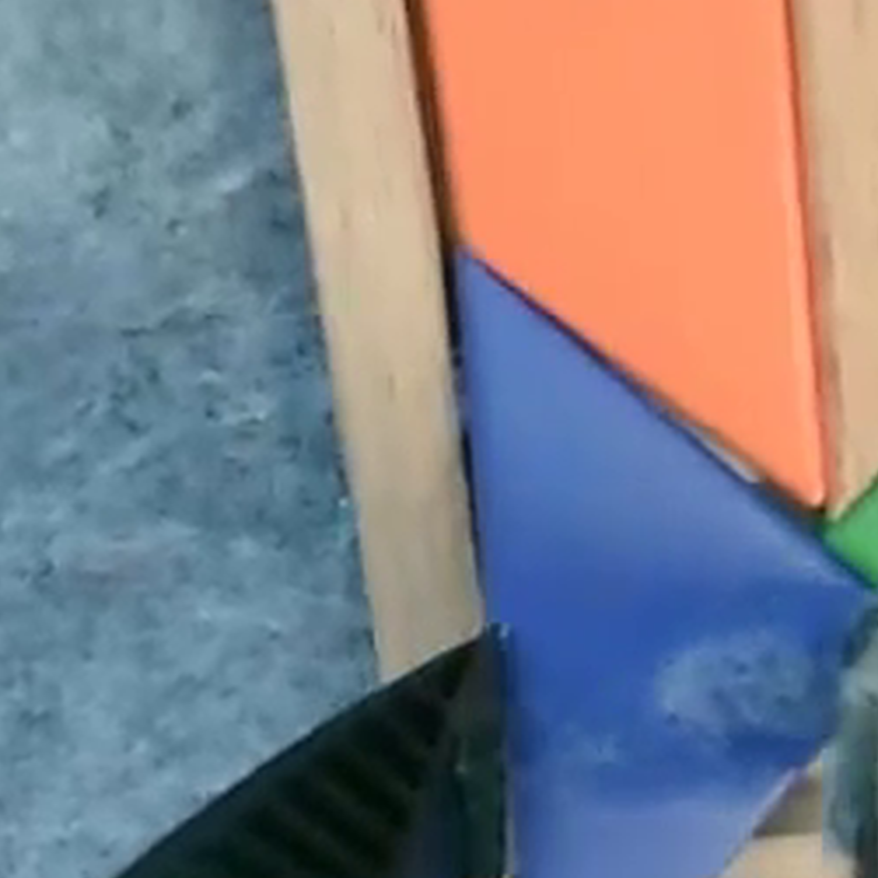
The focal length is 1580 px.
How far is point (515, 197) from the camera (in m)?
0.122
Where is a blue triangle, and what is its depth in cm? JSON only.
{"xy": [680, 627], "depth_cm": 12.9}
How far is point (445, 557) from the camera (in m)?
0.132
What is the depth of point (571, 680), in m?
0.129
